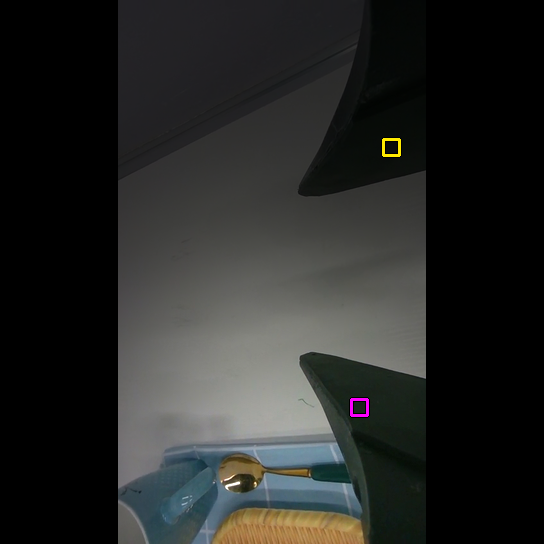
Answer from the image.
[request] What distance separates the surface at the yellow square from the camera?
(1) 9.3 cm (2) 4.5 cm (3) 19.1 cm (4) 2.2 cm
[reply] 1
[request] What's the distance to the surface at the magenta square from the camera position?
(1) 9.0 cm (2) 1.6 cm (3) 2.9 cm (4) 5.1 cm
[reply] 1
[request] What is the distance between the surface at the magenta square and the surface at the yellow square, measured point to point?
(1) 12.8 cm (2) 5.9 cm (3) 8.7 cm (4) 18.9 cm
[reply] 3
